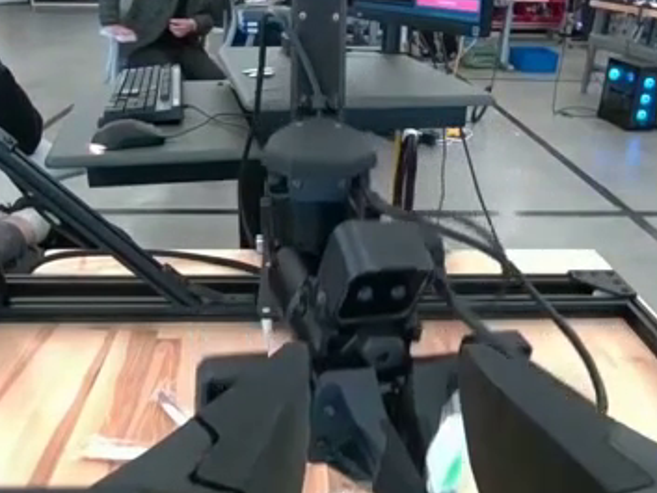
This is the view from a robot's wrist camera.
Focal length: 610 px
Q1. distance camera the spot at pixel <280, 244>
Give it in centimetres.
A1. Depth: 40.4 centimetres.

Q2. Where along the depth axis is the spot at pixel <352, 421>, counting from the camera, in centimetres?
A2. That's 28.2 centimetres.

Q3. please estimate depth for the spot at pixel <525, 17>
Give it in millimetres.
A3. Its depth is about 5783 millimetres.

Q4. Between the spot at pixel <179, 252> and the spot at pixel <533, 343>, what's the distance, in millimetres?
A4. It comes to 458 millimetres.

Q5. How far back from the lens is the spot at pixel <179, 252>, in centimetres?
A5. 80.6 centimetres from the camera.

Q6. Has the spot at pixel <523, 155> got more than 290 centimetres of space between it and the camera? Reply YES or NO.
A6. YES

